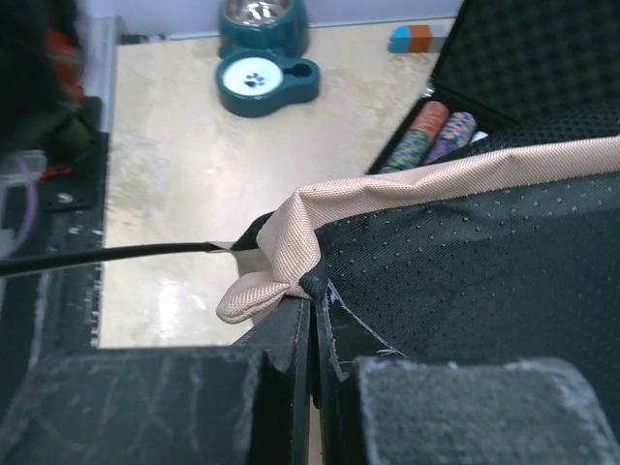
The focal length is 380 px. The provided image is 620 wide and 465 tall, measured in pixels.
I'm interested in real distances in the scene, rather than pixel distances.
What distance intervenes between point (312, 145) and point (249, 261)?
0.439 meters

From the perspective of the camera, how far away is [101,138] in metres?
0.558

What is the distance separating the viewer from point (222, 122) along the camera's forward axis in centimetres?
58.8

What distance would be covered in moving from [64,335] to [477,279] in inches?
18.00

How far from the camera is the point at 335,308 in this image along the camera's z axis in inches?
4.19

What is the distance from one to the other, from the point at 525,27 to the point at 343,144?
27.9cm

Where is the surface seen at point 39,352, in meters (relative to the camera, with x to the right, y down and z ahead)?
(-0.315, 0.129, 0.426)

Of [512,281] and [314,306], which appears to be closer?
[314,306]

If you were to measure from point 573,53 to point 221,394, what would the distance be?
2.003 feet

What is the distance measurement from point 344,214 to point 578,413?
0.122 m

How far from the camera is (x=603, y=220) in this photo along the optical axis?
0.617 feet

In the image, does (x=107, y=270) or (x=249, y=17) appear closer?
(x=107, y=270)

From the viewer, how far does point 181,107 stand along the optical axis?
59.8 cm

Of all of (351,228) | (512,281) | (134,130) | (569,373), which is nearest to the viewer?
(569,373)

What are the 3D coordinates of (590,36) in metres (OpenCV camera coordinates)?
(0.333, -0.247, 0.460)

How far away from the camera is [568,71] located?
493 millimetres

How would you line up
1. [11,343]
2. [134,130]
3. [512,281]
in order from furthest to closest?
[134,130], [11,343], [512,281]

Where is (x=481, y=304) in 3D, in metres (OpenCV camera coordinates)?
(0.084, 0.034, 0.193)

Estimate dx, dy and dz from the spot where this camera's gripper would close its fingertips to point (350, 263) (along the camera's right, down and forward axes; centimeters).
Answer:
(1.6, -0.7, 2.1)

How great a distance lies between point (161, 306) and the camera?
0.461m

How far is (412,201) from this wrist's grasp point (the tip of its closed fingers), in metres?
0.054

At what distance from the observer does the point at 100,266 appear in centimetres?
47.6

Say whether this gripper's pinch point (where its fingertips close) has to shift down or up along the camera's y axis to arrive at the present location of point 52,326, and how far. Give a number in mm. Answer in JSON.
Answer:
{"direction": "down", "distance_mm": 85}

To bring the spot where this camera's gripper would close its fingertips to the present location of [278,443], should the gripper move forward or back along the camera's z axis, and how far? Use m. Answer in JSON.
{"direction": "back", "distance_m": 0.093}

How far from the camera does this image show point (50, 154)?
0.512 metres

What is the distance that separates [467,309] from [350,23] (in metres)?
0.690

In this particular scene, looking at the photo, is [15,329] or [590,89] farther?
[590,89]
